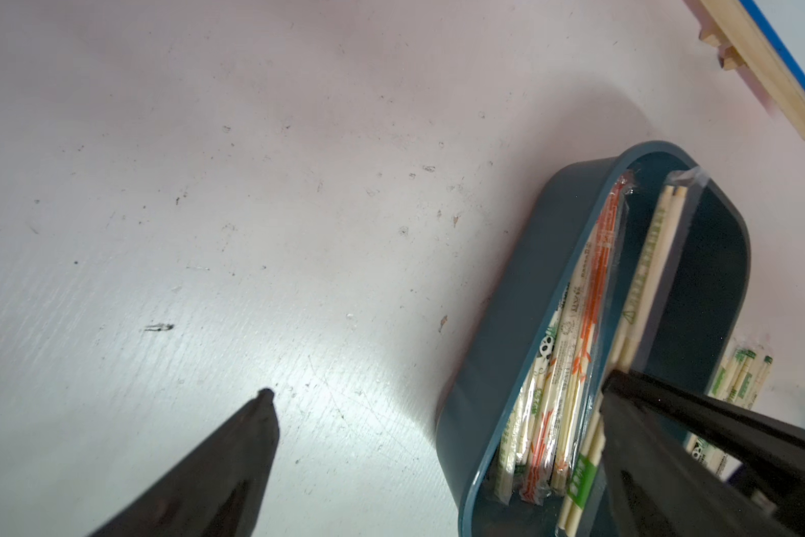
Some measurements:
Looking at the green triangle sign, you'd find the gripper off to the left in this shot.
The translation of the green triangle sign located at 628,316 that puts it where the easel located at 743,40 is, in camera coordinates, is 11.5 cm right, 17.4 cm up and 5.4 cm forward.
